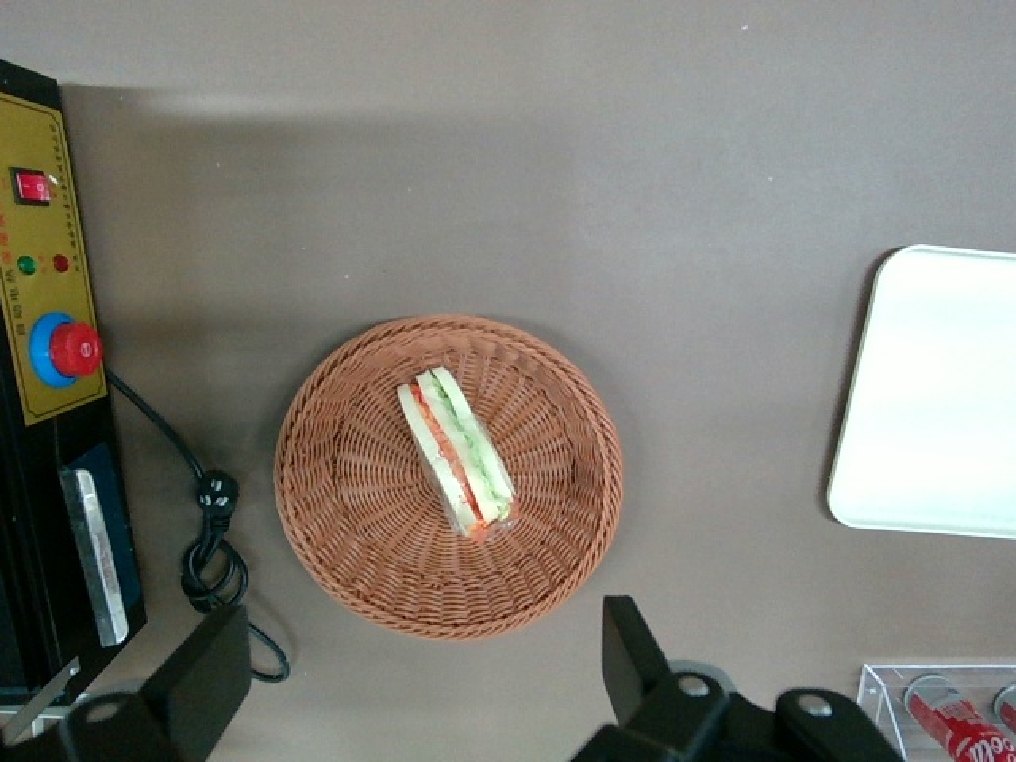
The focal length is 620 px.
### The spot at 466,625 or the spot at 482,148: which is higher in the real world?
the spot at 466,625

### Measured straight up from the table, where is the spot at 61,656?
14.1 cm

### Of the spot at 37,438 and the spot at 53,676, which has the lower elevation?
the spot at 37,438

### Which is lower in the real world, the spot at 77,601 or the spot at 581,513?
the spot at 581,513

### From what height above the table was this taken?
54.4 cm

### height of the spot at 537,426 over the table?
1.5 cm

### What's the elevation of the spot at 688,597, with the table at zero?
0.0 cm

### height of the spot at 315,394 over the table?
5.4 cm

